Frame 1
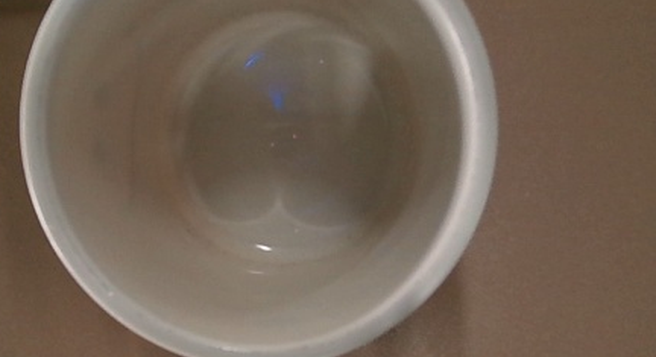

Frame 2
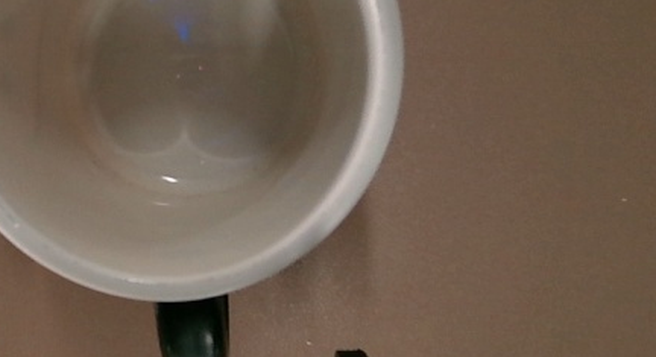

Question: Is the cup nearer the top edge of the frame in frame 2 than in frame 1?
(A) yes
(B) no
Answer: A

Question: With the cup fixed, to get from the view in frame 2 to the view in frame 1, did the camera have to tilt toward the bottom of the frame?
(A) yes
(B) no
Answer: B

